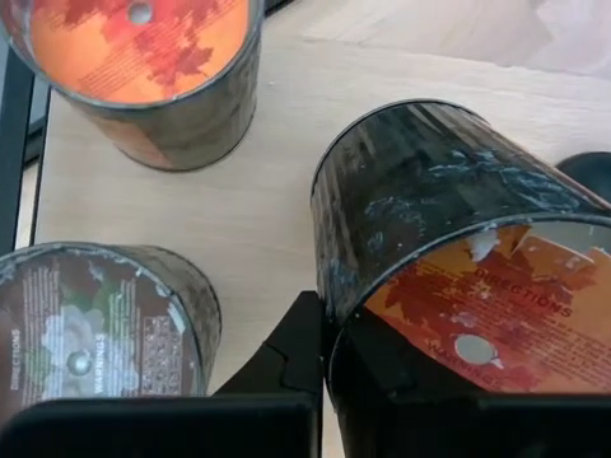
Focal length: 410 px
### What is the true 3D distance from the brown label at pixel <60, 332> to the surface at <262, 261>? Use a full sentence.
The estimated distance from the surface at <262, 261> to the brown label at pixel <60, 332> is 98 mm.

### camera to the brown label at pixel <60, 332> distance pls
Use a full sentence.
The range from the camera to the brown label at pixel <60, 332> is 119 mm.

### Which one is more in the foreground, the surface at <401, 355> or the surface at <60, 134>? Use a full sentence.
Of the surface at <401, 355> and the surface at <60, 134>, the shallower in depth is the surface at <401, 355>.

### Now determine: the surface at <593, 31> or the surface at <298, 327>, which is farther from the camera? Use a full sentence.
From the camera's viewpoint, the farther of the surface at <593, 31> and the surface at <298, 327> is the surface at <593, 31>.

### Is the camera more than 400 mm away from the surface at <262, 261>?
No.

